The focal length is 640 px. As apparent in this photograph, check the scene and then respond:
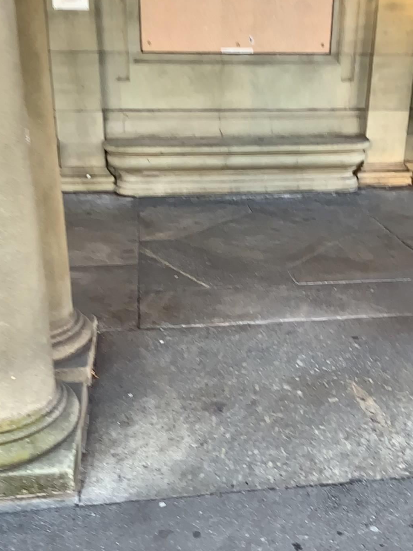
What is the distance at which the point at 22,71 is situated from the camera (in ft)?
6.21

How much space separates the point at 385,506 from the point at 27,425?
4.12ft

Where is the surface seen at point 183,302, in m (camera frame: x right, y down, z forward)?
(-0.13, 0.16, 3.67)

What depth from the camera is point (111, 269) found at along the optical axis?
13.9ft

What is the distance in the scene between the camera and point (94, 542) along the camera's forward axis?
2.01m

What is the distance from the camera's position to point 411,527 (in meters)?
2.04

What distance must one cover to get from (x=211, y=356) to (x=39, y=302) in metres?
1.16

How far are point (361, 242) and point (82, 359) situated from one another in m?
2.67

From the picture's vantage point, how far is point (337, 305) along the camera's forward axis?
362 centimetres

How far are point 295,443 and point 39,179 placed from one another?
138 cm

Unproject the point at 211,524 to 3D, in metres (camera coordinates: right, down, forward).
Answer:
(0.02, 0.82, 2.07)

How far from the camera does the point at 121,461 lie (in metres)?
2.38

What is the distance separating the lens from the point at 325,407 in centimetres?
269

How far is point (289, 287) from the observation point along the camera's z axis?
3.87 metres

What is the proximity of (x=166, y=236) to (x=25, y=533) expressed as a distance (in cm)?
311

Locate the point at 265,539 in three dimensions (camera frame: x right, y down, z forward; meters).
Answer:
(0.19, 0.84, 2.01)

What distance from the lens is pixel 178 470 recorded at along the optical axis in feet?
7.64

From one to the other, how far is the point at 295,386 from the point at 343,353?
1.33ft
